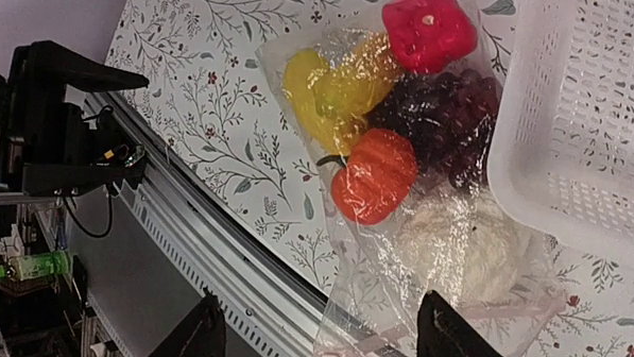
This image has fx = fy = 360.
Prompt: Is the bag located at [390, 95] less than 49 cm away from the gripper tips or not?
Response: Yes

